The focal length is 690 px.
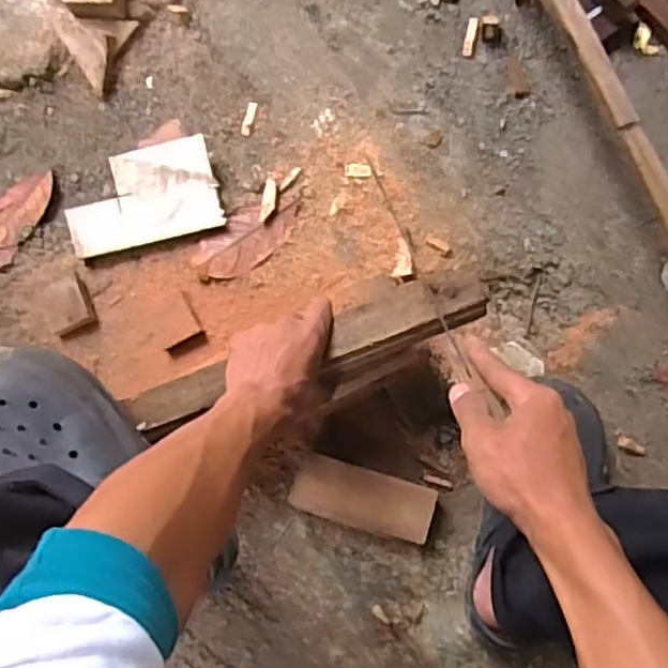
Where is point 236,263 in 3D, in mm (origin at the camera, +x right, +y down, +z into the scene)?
(-110, -76, 799)

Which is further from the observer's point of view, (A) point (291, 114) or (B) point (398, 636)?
(A) point (291, 114)

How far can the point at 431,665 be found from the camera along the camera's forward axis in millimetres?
707

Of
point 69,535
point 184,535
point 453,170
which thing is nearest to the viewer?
point 69,535

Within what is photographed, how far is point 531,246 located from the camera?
2.515 ft

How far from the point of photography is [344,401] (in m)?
0.77

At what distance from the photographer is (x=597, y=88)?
699 mm

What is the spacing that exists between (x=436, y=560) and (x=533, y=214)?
0.39 meters

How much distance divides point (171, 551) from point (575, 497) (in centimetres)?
22.7

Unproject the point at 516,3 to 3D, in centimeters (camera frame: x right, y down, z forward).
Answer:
(20.5, -36.3, 80.6)

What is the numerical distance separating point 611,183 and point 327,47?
355 millimetres

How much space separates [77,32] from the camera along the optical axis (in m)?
0.85

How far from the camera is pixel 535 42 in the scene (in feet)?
2.62

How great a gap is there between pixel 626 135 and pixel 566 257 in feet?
0.44

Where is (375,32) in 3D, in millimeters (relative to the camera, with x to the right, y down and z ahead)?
(49, -339, 826)

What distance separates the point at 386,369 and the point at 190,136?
1.157 ft

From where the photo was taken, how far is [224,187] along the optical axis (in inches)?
32.26

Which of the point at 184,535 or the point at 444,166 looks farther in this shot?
the point at 444,166

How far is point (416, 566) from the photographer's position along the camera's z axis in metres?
0.72

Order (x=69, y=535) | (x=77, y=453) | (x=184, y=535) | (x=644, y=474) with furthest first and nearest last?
(x=644, y=474)
(x=77, y=453)
(x=184, y=535)
(x=69, y=535)

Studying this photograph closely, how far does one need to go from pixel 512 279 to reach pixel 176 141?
406 millimetres

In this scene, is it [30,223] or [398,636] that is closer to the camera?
[398,636]

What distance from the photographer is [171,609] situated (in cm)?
30.8
